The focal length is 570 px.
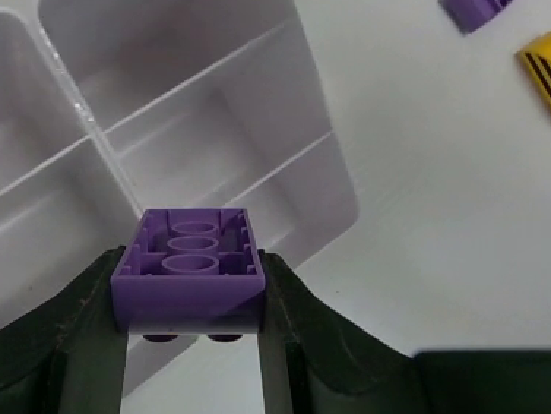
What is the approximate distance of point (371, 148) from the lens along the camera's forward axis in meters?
0.374

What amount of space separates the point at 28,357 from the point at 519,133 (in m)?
0.406

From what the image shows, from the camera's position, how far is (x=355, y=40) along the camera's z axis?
0.376 meters

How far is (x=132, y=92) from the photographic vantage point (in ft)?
1.041

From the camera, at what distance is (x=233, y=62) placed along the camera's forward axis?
242 millimetres

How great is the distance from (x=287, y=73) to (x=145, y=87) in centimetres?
9.8

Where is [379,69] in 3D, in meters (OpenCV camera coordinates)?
(0.067, -0.090, 0.381)

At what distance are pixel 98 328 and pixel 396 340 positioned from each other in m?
0.296

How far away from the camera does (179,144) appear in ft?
1.075

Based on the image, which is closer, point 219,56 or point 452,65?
point 219,56

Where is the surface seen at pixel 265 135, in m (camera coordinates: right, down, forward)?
(-0.006, -0.040, 0.320)

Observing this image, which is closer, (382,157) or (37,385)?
(37,385)

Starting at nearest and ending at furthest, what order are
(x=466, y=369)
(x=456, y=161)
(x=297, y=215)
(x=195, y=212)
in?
1. (x=466, y=369)
2. (x=195, y=212)
3. (x=297, y=215)
4. (x=456, y=161)

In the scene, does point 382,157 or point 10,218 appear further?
point 382,157

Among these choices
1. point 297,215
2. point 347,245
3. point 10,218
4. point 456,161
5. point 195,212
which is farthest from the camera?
point 456,161

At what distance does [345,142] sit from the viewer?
36.8cm

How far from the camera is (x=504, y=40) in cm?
42.1

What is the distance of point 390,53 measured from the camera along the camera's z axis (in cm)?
38.5

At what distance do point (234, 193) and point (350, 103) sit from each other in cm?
9.8

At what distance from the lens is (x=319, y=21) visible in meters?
0.367

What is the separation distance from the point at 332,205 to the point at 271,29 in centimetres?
9.8

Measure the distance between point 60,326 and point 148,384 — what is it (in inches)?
9.33

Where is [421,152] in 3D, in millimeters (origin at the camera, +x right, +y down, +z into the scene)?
(96, -36, 388)
